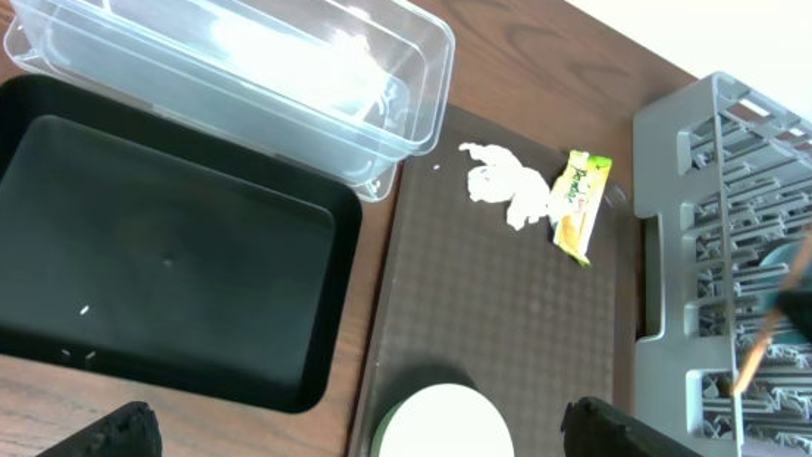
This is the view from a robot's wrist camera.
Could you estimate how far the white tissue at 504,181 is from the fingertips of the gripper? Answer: ~44.3cm
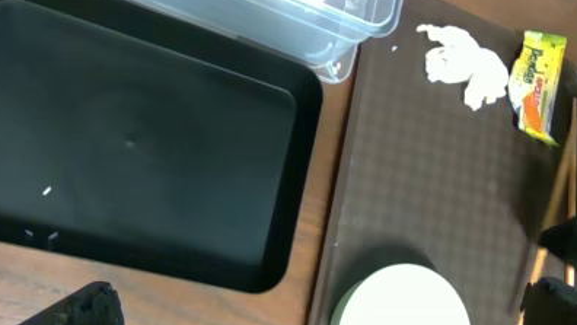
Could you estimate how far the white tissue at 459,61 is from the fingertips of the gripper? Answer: ~44.0cm
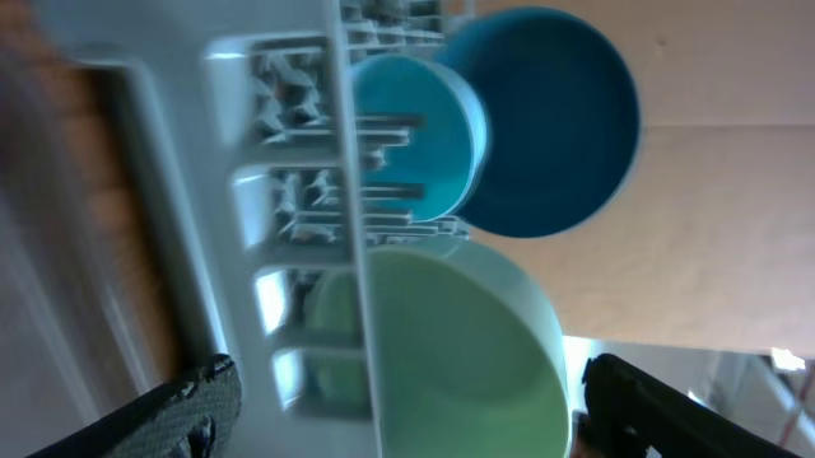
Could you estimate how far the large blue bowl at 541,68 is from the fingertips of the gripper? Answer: ~34.6cm
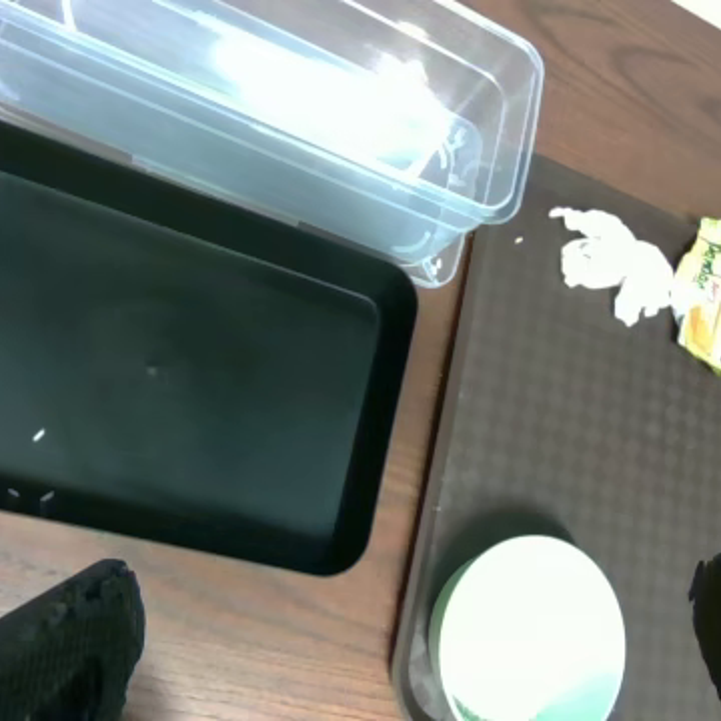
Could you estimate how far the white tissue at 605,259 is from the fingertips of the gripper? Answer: ~44.1cm
